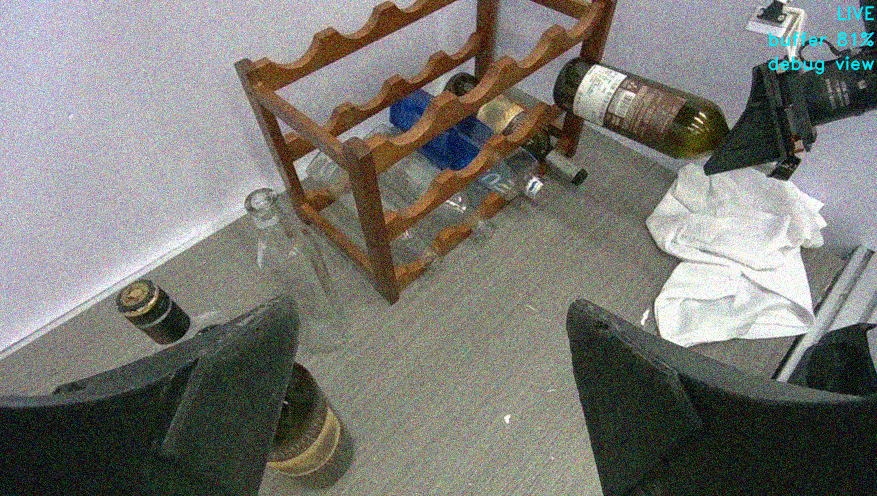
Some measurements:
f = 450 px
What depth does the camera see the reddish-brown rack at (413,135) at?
456 mm
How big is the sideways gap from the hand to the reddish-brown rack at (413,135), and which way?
Left: 22 mm
